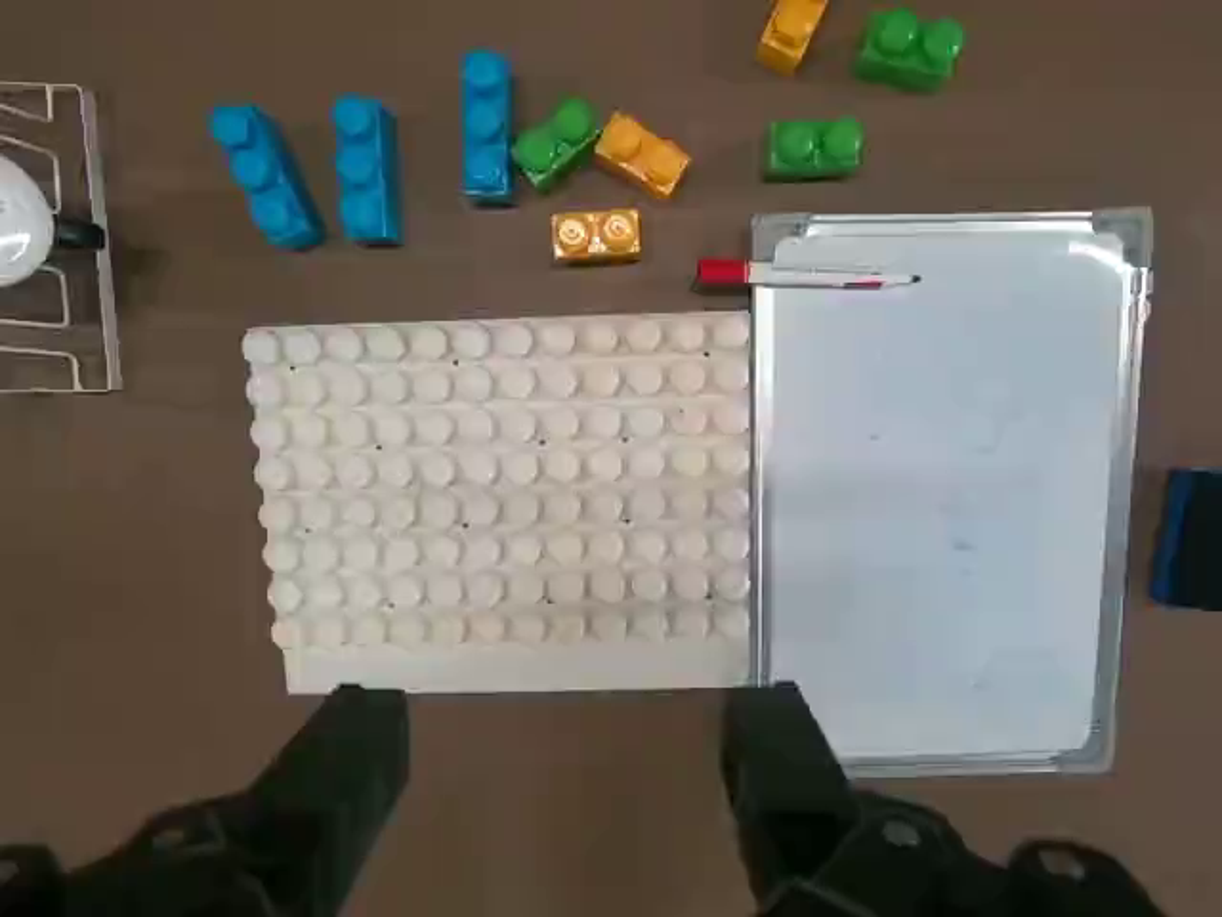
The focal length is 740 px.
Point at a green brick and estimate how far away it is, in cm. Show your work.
Location: (905, 52)
Endpoints: (863, 39), (954, 60)
Apparent size = sqrt((954 - 863)^2 + (60 - 39)^2) = 93 px
Actual size ≈ 6.3 cm
Distance = focal length * actual size / apparent size = 740 * 6.3 / 93 = 50.1 cm
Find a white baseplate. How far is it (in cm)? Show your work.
Location: (506, 505)
Endpoints: (260, 511), (749, 499)
Apparent size = sqrt((749 - 260)^2 + (511 - 499)^2) = 489 px
Actual size ≈ 37.3 cm
Distance = focal length * actual size / apparent size = 740 * 37.3 / 489 = 56.4 cm
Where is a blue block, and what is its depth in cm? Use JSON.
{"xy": [264, 170], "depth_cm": 51.2}
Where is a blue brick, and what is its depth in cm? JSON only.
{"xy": [485, 71], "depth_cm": 49.9}
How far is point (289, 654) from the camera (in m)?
0.597
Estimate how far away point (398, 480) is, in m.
0.558
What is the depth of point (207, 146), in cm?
56.2
